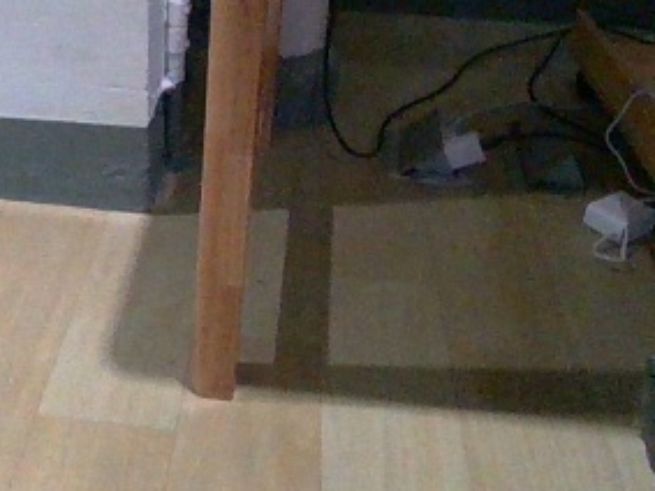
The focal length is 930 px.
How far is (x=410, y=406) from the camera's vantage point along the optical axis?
846mm

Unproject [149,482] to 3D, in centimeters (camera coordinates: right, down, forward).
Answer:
(-14.3, 19.0, 73.8)

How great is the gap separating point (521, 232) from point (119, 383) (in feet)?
1.666

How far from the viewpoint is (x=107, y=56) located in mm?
903

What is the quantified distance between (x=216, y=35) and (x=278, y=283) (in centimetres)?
38.2

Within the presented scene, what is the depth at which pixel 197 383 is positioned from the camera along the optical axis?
77.7 centimetres

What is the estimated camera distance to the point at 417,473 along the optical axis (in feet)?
2.566

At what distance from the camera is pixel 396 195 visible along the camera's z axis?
1.133 m

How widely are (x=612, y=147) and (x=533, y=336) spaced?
384 millimetres

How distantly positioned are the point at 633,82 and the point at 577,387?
45.7cm

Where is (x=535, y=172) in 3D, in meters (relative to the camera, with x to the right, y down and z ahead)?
(0.255, -0.092, 1.196)

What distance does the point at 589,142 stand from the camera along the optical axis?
4.188 feet

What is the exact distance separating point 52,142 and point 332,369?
378 mm

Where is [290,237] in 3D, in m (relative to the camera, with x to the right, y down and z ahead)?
(-0.043, -0.010, 1.034)

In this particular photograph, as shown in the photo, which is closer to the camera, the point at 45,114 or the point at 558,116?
the point at 45,114

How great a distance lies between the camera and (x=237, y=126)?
2.115 feet

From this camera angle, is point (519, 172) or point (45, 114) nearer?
point (45, 114)

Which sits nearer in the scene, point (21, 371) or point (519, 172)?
point (21, 371)

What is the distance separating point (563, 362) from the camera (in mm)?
922

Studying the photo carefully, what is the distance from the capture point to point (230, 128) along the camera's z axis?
0.644 metres

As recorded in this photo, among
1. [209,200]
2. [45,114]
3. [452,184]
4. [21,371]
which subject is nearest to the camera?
[209,200]

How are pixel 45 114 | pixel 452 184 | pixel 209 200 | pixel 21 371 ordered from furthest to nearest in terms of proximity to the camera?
pixel 452 184 > pixel 45 114 > pixel 21 371 > pixel 209 200

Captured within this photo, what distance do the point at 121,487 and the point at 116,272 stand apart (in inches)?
10.92
